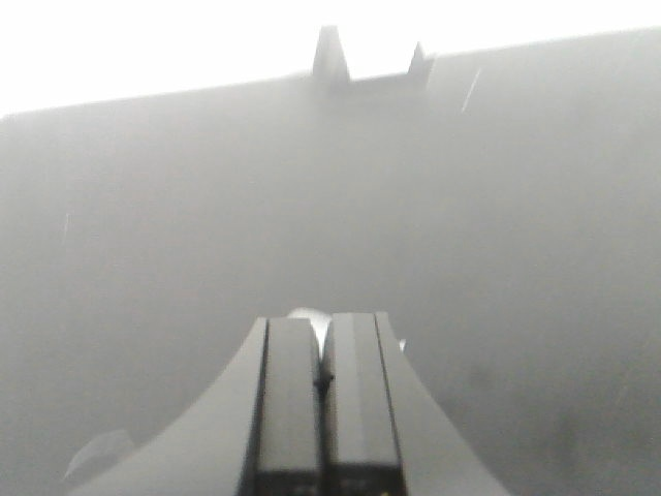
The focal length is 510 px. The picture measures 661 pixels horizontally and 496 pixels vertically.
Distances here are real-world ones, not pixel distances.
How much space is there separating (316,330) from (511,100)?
47.1 centimetres

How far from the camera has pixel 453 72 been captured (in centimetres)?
77.3

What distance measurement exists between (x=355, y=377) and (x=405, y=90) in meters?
0.690

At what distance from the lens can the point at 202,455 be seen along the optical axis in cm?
7.0

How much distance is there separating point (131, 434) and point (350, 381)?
32.1 centimetres

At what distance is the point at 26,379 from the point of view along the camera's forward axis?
390 mm

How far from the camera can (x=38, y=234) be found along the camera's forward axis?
51.1cm

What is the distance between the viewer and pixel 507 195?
0.549 meters

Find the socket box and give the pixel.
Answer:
[370,91]

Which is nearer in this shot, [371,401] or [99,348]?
[371,401]

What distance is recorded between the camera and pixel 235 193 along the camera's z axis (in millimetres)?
555

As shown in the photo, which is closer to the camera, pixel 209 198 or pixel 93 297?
pixel 93 297

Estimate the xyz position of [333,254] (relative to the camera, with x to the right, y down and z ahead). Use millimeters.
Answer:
(15, 27, 484)

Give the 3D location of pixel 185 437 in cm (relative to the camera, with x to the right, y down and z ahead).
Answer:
(-1.9, 3.1, 7.5)

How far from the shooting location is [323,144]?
0.630 metres

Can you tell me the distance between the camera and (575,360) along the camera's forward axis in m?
0.396

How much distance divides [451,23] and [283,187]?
0.433 meters

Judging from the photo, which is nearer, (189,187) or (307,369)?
(307,369)
